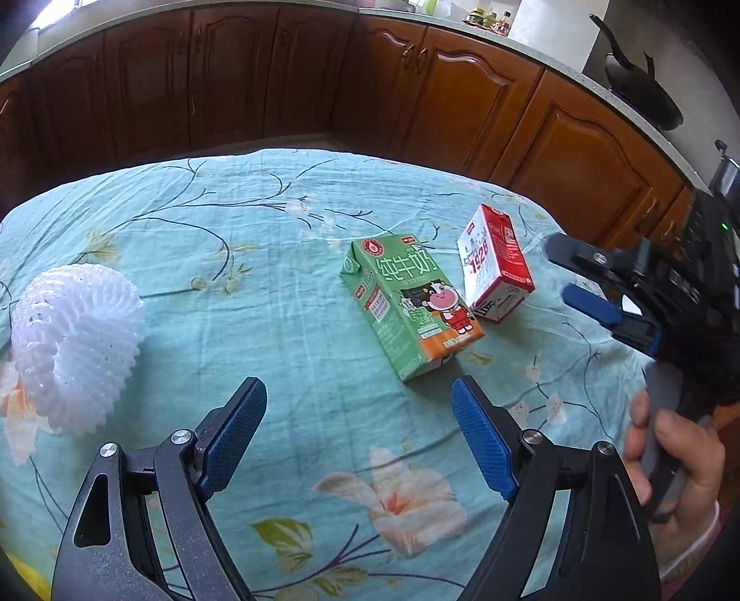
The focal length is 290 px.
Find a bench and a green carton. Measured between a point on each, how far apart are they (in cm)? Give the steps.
Bench: at (231, 301), depth ≈ 15.9 cm
Green carton: at (410, 305), depth ≈ 14.8 cm
Gap in the image plane ≈ 10.2 cm
Depth gap = 15.9 − 14.8 = 1.1 cm
Straight-line distance = √(gap in the image plane² + depth gap²) = √(10.2² + 1.1²) = 10.3 cm
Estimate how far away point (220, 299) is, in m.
0.157
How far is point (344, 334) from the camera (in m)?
0.164
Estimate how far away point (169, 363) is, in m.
0.127
